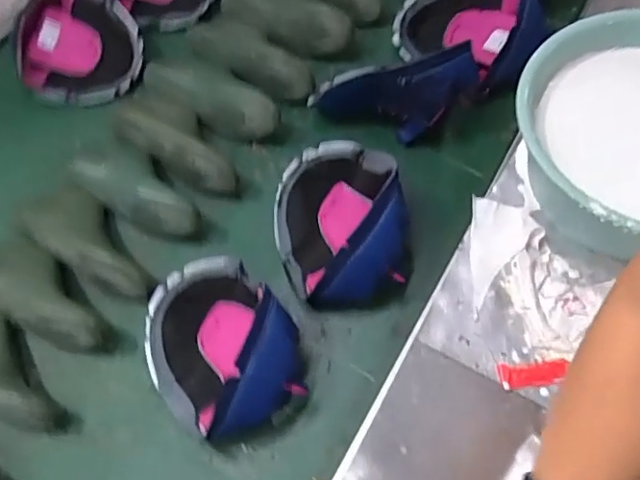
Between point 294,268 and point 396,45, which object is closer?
point 294,268

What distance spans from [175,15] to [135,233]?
33.6cm

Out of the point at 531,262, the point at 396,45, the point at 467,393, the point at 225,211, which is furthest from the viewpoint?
the point at 396,45

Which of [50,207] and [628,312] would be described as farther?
[50,207]

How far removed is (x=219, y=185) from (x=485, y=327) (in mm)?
369

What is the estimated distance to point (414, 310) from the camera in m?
0.669

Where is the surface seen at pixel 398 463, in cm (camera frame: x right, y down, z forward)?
(7.9, 22.6, 56.4)

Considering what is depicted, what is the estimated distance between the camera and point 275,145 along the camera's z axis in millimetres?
760

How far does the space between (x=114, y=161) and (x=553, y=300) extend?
559mm

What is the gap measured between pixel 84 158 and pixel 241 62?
0.254m

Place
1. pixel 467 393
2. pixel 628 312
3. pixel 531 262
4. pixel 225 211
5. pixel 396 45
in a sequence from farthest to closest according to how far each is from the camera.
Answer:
pixel 396 45
pixel 225 211
pixel 531 262
pixel 467 393
pixel 628 312

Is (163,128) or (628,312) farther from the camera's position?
(163,128)

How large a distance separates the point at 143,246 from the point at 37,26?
1.195 ft

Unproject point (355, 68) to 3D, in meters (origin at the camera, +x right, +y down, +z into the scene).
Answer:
(0.051, -0.251, 0.818)

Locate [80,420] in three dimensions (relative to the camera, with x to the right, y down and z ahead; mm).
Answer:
(-271, 204, 632)

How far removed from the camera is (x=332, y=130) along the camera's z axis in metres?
0.772

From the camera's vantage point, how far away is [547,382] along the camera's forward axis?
58.7 cm

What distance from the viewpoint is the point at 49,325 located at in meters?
0.623

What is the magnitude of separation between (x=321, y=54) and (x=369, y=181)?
0.919ft

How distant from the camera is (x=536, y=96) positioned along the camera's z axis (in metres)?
0.696

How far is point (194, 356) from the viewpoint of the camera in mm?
628

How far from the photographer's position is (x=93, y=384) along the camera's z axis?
0.652 m

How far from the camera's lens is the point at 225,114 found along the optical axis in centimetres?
74.4
